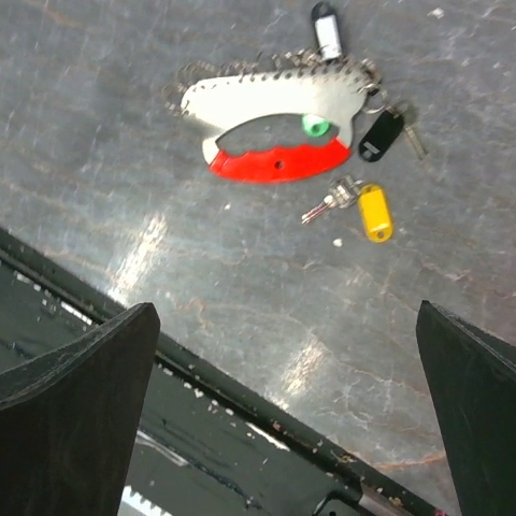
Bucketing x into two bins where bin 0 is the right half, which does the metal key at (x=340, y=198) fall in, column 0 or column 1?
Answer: column 0
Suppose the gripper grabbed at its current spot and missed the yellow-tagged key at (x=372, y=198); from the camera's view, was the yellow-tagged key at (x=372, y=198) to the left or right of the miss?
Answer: right
